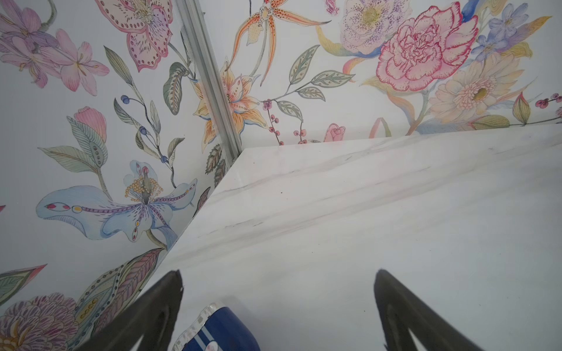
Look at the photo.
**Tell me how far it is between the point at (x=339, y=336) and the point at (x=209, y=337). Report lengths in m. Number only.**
0.112

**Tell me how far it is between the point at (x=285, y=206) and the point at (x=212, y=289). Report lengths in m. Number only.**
0.148

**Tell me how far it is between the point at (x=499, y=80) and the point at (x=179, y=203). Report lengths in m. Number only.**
0.643

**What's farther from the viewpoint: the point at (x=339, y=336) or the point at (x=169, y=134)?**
point at (x=169, y=134)

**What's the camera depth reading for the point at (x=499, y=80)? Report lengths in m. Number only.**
0.365

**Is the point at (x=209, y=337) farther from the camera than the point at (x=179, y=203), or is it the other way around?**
point at (x=179, y=203)

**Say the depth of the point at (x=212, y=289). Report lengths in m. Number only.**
0.230

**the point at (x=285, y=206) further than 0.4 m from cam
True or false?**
false

